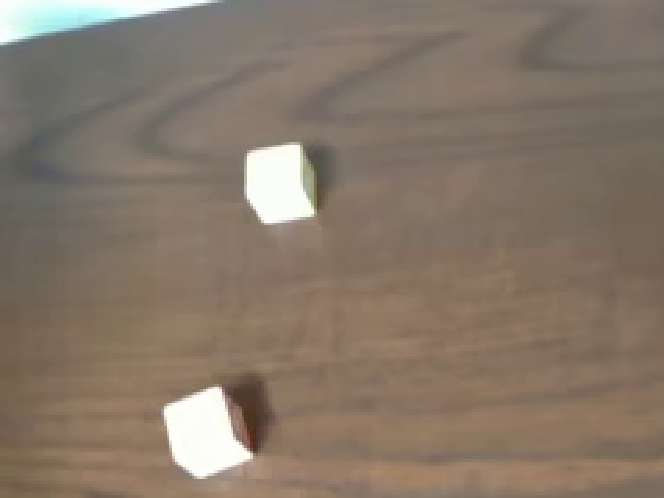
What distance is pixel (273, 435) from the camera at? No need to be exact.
45 cm

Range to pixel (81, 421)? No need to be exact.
49 cm

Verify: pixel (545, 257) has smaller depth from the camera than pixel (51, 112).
yes

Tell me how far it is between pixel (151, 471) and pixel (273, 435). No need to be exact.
7 cm

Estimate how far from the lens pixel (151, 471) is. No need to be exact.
46 cm

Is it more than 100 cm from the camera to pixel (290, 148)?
no

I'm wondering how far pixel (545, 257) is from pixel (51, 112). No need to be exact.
34 cm

